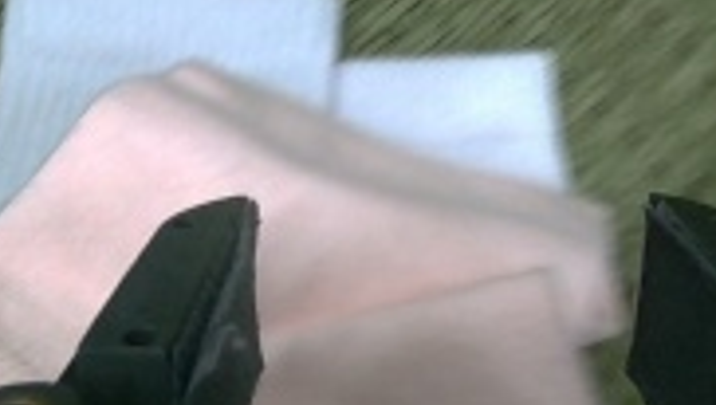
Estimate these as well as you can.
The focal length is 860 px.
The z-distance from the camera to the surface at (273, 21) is 7.2 in.
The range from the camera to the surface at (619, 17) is 8.2 in.
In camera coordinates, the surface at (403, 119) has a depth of 7.3 in.
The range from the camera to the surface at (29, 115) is 7.0 in.
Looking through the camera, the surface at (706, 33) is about 8.3 in away.
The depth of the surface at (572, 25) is 8.1 in.
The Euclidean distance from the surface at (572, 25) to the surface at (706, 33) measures 1.4 in.
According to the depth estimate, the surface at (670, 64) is 8.2 in from the camera.
